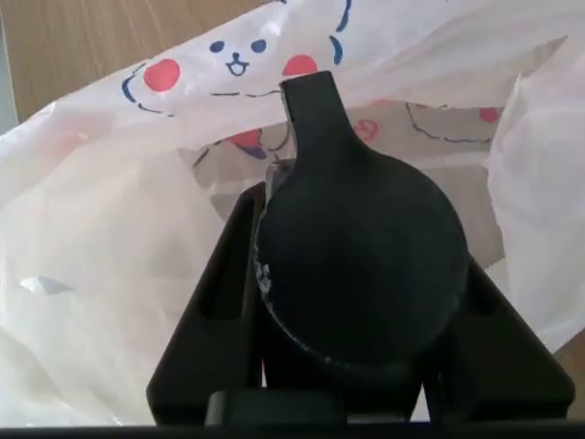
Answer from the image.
Q: Please estimate how far the surface at <194, 381> lies from the surface at <511, 324>.
A: About 61 mm
Q: Which is closer: the surface at <368, 31>, the surface at <16, 334>?
A: The surface at <368, 31>
Q: Depth estimate for the surface at <511, 324>, please.
A: About 79 mm
Q: Which one is less deep in the scene, the surface at <55, 262> or the surface at <516, 390>?
A: The surface at <516, 390>
